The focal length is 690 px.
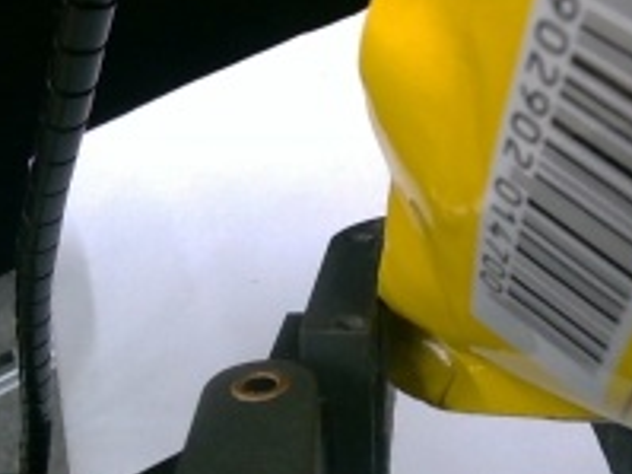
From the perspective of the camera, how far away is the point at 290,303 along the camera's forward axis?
0.29 meters

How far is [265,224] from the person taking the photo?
33.1 centimetres

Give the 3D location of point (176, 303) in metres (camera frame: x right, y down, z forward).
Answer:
(-0.059, 0.029, 0.315)

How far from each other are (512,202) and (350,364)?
0.098 feet

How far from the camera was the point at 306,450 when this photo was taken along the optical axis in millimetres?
64

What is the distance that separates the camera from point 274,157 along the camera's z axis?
1.200 ft

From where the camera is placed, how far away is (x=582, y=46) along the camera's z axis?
0.05 m

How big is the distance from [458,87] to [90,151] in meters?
0.39

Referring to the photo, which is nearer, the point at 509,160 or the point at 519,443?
the point at 509,160

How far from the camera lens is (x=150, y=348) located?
30.2 cm

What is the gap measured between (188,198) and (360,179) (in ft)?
0.30

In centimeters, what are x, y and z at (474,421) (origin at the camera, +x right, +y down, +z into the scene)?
(5.4, 6.2, 22.7)

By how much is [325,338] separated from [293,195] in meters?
0.26

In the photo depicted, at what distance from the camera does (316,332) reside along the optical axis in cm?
8.1

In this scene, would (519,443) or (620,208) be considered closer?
(620,208)

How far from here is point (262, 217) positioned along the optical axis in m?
0.34

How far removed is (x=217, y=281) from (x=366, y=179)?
0.272ft

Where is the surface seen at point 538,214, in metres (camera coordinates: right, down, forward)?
(0.019, -0.002, 0.058)

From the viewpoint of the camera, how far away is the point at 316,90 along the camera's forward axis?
398mm

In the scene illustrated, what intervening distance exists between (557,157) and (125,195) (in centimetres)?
35.1

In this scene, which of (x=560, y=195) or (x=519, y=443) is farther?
(x=519, y=443)
